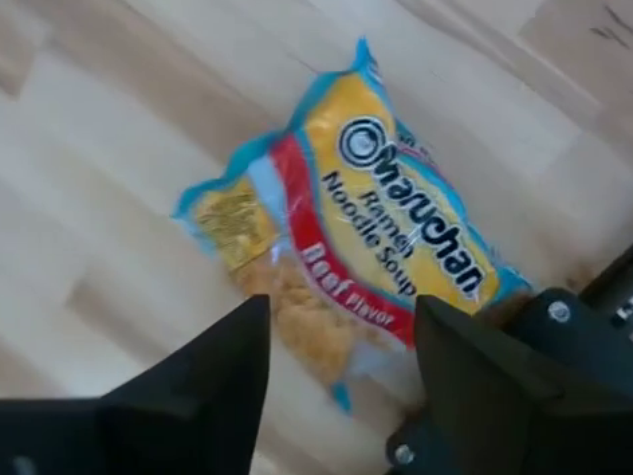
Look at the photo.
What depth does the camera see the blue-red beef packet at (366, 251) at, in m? Approx. 0.19 m
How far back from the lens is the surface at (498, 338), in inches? Approx. 3 in
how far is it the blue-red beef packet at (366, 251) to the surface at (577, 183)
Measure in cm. Approx. 11 cm
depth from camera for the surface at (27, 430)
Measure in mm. Approx. 34 mm
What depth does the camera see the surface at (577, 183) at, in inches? Approx. 8 in
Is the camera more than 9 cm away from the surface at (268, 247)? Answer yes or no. Yes
